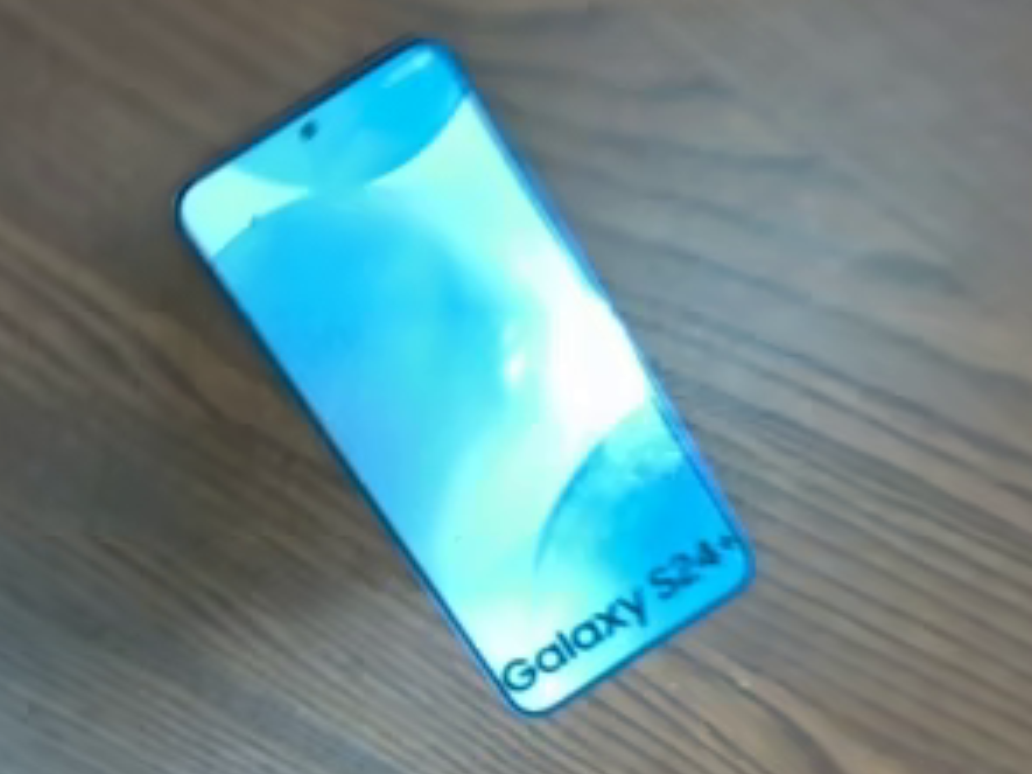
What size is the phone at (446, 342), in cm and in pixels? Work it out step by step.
True size ≈ 15.5 cm
Edge pixels: (297, 110), (644, 649)
Size in pixels = √((644 − 297)² + (649 − 110)²) = 641 px
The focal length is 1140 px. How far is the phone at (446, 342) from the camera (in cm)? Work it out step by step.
Depth = focal length × true size ÷ size in pixels = 1140 × 15.5 ÷ 641 = 27.6 cm
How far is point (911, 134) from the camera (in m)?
0.290
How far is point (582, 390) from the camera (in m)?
0.279
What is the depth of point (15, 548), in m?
0.273
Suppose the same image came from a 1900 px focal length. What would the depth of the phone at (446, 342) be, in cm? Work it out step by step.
Depth = focal length × true size ÷ size in pixels = 1900 × 15.5 ÷ 641 = 45.9 cm
